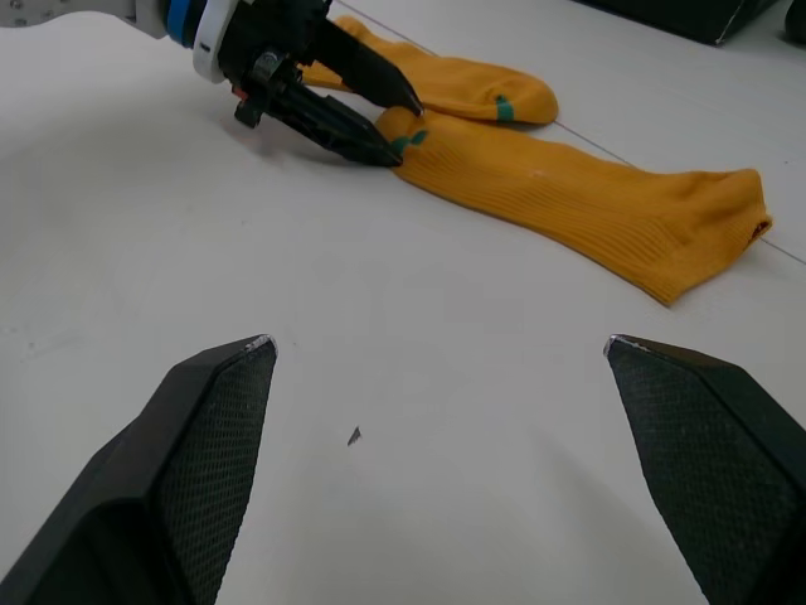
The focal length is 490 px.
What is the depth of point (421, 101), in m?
0.309
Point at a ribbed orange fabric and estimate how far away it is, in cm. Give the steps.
Position in the image: (664, 232)
Opposite edges: (412, 183), (748, 244)
Apparent size = √((748 - 412)² + (244 - 183)²) = 341 px
Real size ≈ 16.6 cm
Depth = focal length × real size / apparent size = 490 × 16.6 / 341 = 23.9 cm
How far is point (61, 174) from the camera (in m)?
0.249
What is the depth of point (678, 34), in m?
0.429
